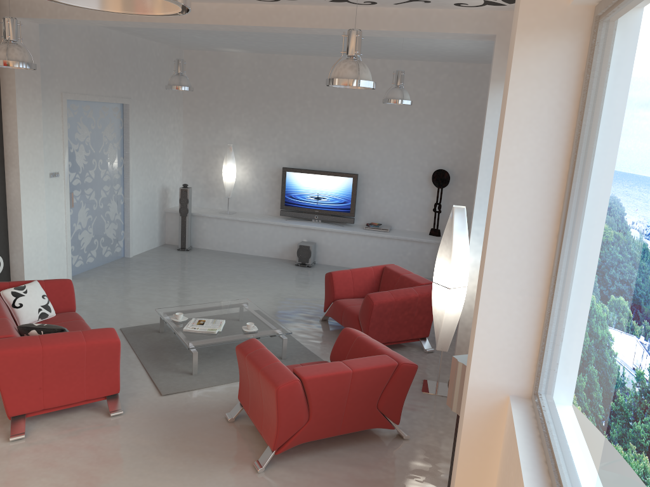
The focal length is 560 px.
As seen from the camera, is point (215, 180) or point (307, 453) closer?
point (307, 453)

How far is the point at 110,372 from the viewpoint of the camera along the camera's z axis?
456 centimetres

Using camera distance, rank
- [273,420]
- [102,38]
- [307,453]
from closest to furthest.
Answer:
[273,420] < [307,453] < [102,38]

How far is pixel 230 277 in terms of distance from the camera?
8584mm

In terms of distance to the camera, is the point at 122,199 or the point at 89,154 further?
the point at 122,199

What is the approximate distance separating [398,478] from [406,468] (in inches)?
5.9

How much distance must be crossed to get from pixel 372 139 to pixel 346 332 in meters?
5.52

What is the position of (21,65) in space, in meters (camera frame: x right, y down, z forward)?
(-2.57, -1.51, 4.78)

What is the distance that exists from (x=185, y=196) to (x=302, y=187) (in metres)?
2.03

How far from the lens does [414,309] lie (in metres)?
6.15

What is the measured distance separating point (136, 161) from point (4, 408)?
5354 millimetres

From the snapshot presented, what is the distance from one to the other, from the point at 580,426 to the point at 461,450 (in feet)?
3.61

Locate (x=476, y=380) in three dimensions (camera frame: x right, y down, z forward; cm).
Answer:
(75, 68, 279)

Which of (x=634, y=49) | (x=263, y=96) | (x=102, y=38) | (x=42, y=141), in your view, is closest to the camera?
(x=634, y=49)

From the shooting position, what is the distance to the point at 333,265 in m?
9.71

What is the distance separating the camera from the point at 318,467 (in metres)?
4.08

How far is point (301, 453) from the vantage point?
4228 mm

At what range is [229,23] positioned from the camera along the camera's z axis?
5577mm

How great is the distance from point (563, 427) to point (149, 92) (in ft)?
28.6

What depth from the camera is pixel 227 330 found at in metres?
5.72

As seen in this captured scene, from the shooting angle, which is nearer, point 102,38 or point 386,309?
point 386,309

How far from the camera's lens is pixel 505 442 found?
2.70 m

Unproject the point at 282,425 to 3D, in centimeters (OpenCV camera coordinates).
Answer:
(-29, 126, 391)
